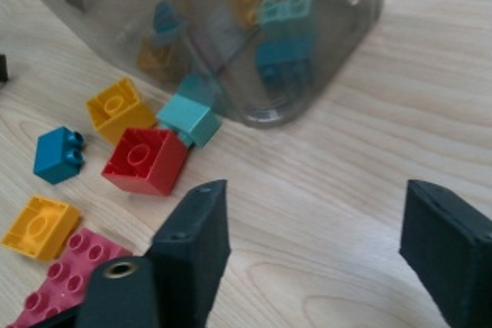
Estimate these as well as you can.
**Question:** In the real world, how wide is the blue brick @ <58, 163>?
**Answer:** Width-wise, the blue brick @ <58, 163> comes in at 2.8 centimetres.

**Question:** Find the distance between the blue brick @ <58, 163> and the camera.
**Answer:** Along the camera's viewing axis, the blue brick @ <58, 163> is 20.3 centimetres out.

